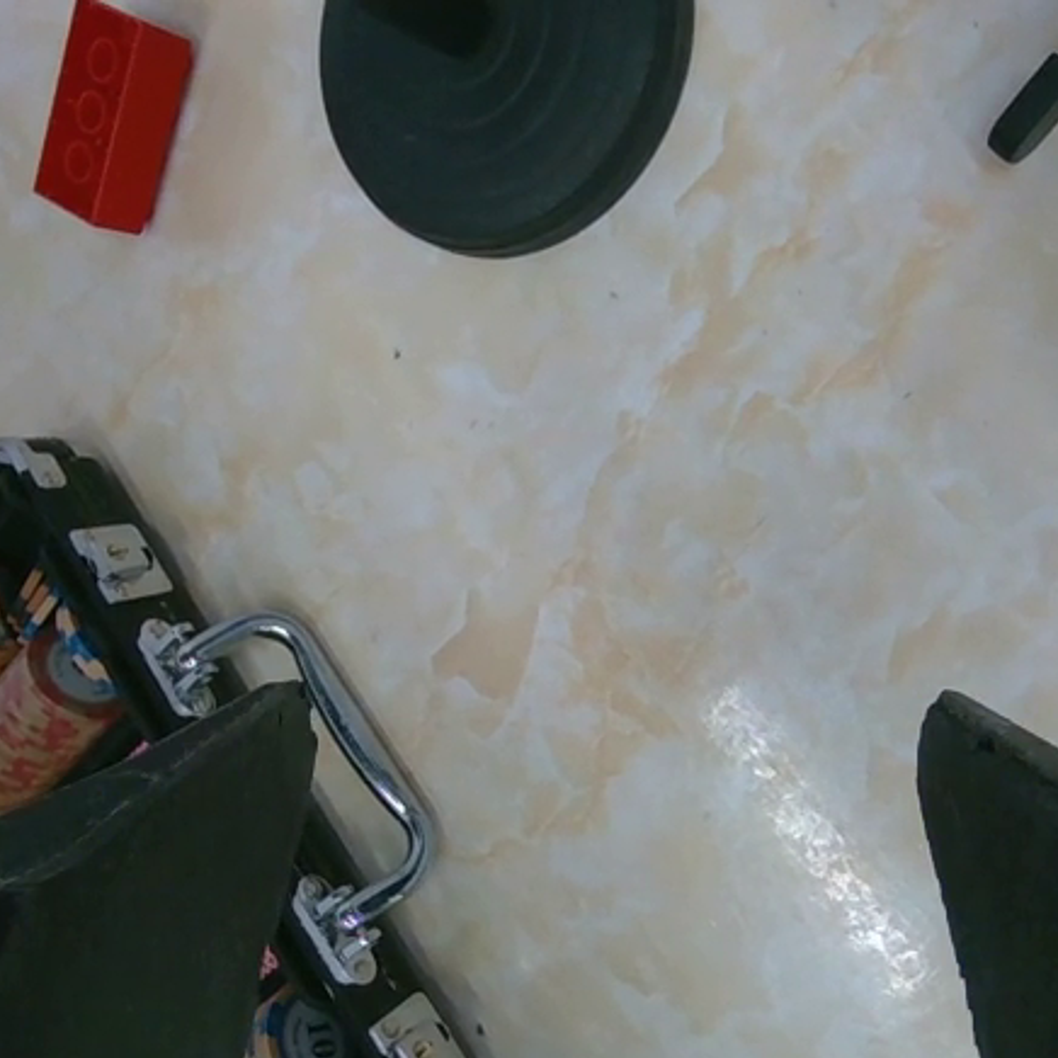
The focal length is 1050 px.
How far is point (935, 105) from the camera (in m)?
0.239
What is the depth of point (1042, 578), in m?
0.242
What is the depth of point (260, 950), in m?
0.130
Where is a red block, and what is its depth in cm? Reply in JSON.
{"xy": [127, 61], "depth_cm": 32.0}
